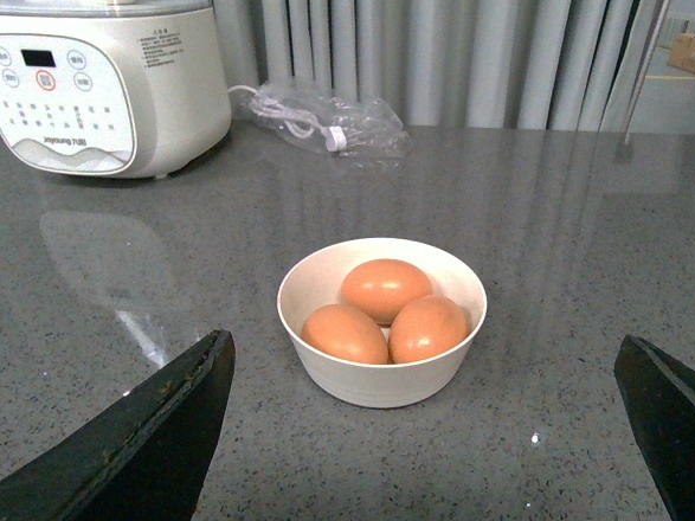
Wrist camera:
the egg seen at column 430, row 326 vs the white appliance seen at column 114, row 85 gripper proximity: The egg.
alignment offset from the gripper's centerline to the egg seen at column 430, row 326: Right: 0.019 m, down: 0.095 m.
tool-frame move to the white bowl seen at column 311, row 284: Left: 0.051 m, down: 0.102 m, forward: 0.168 m.
